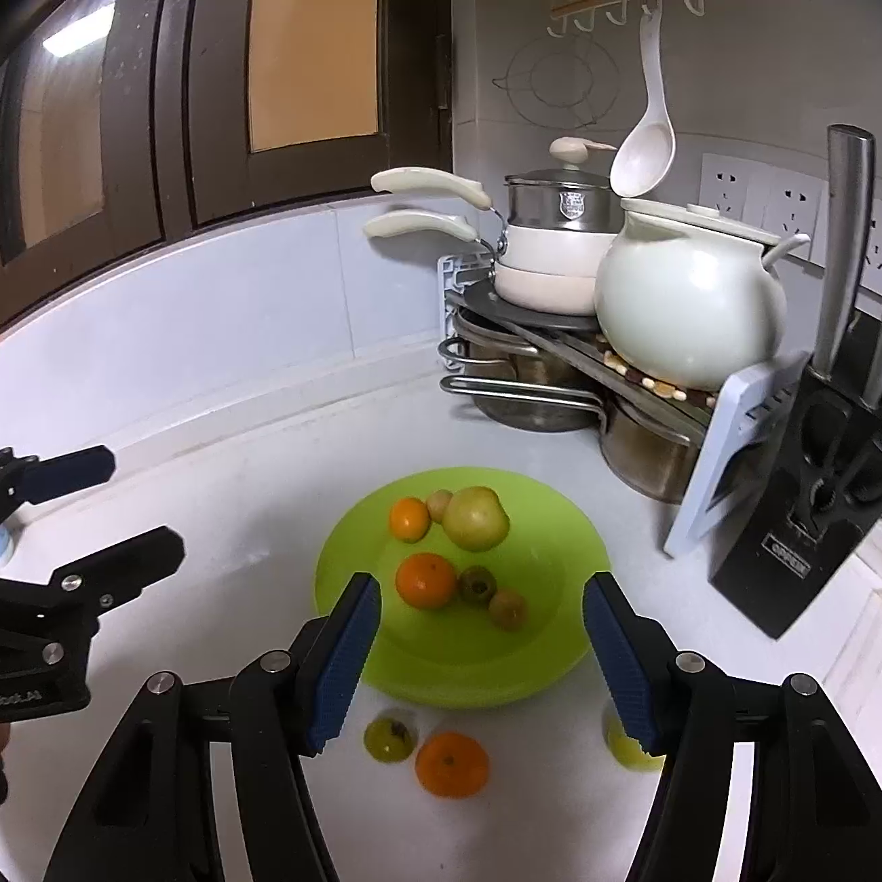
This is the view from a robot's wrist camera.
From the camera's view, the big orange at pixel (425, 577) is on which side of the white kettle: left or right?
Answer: left
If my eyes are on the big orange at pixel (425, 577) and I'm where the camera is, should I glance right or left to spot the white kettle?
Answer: right
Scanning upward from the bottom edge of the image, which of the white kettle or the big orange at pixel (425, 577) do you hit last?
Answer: the white kettle
